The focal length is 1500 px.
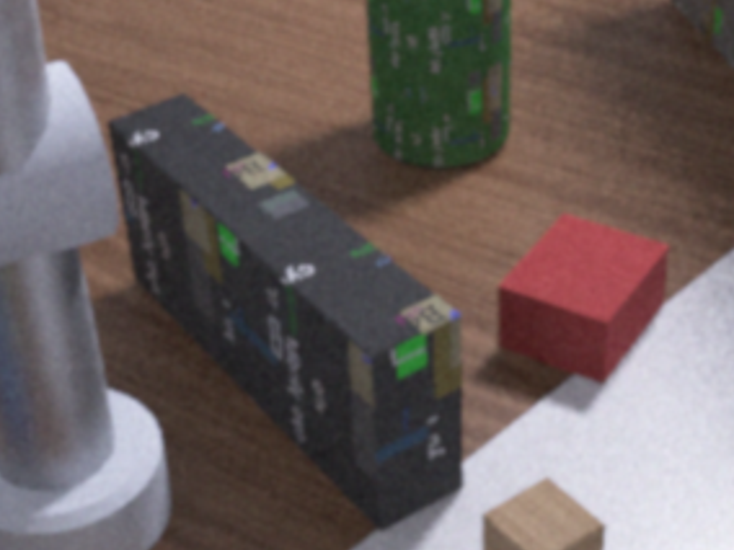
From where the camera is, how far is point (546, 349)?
583 millimetres

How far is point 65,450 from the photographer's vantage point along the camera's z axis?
488 millimetres

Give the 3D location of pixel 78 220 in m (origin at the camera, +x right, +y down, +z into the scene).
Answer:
(-0.084, -0.016, 0.438)

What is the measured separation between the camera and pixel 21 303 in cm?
45.0

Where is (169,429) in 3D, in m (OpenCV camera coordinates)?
(-0.075, 0.059, 0.569)

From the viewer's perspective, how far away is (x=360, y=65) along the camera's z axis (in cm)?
78.7

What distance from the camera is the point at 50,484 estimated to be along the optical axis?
495mm

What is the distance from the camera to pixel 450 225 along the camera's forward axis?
0.668 metres

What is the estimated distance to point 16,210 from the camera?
0.425 metres

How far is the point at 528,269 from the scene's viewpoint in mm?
585

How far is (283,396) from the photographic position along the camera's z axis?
54.8cm
